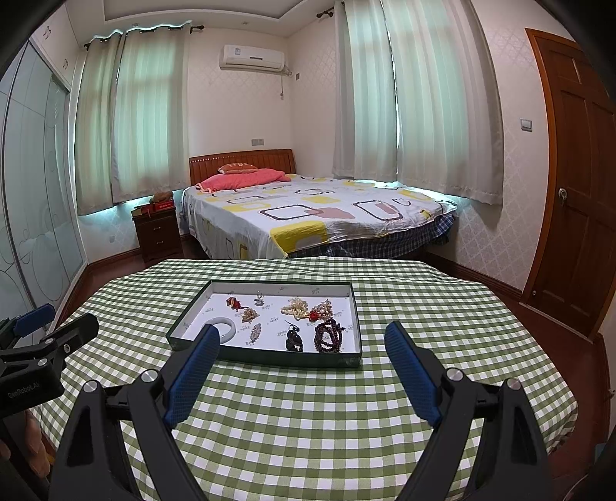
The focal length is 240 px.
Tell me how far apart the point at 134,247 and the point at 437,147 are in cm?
303.4

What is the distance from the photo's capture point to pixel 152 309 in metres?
0.479

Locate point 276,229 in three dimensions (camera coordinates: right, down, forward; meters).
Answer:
(-0.079, -0.114, 0.767)

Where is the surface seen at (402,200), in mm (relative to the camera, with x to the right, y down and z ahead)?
(640, -398, 1338)

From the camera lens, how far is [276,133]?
2750 millimetres

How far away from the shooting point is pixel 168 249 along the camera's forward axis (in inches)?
82.99

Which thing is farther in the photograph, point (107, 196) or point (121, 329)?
point (107, 196)

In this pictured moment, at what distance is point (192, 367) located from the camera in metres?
0.081

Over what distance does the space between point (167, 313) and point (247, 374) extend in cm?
26.8

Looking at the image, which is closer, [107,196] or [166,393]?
[166,393]

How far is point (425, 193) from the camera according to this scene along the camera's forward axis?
159.0cm

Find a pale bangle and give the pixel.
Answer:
[227,327]

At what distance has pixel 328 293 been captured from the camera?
1.682 ft

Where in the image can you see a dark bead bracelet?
(327, 335)

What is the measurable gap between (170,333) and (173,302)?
0.166 meters

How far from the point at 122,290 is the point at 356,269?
2.330 feet

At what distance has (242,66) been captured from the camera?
2.059 m

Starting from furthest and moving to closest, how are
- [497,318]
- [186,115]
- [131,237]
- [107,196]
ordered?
1. [131,237]
2. [186,115]
3. [107,196]
4. [497,318]

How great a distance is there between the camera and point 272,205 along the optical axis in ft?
3.635
